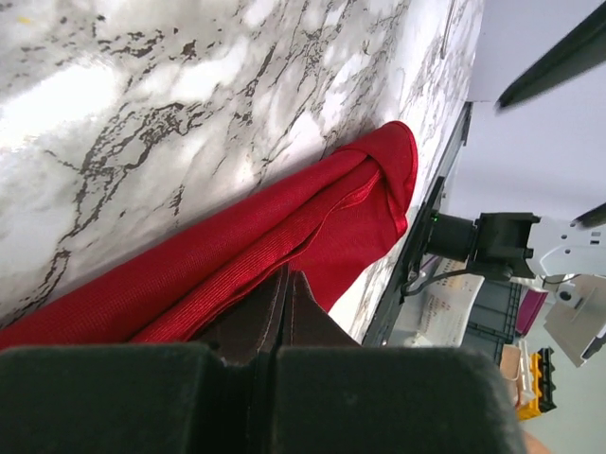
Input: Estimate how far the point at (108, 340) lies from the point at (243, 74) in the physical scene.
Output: 7.7 cm
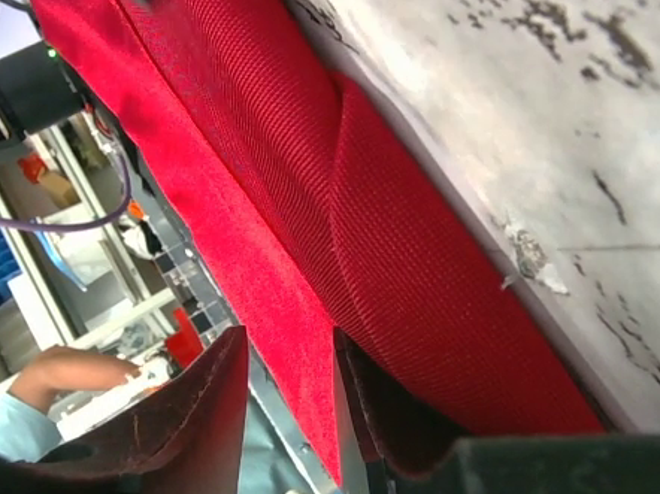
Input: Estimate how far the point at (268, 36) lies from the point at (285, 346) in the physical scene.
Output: 11.5 cm
